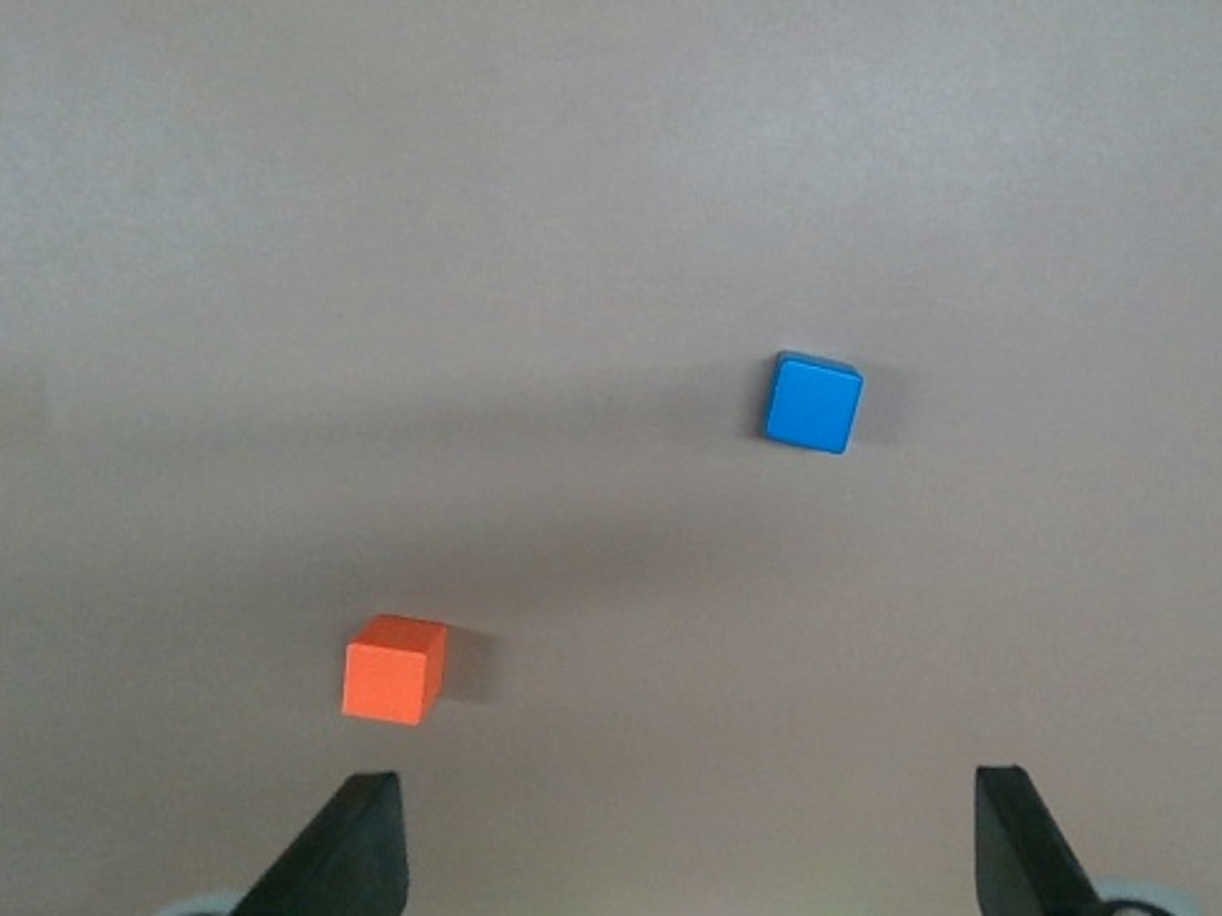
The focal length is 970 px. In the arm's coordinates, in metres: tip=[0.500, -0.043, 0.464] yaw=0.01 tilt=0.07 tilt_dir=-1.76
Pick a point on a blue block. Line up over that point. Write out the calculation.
Blue block: at (816, 390)
Where the gripper would land: (739, 390)
Offset right in the picture ≈ 0.047 m
Offset up in the picture ≈ 0.007 m
Picture right, in the arm's axes = (cos(yaw), sin(yaw)) = (cos(0.01), sin(0.01)) = (1.000, 0.010)
Picture up, in the arm's axes = (-sin(yaw), cos(yaw)) = (-0.010, 1.000)
Move = offset right × picture right + offset up × picture up = 0.047 × (1.000, 0.010) + 0.007 × (-0.010, 1.000) = (0.047, 0.007) m
Target = tip + move = (0.500, -0.043) + (0.047, 0.007) = (0.547, -0.036) m
Length of the move = √(0.047² + 0.007²) = 0.048 m
Lined up already (within 0.02 m)? 0.048 ≥ 0.02, so no
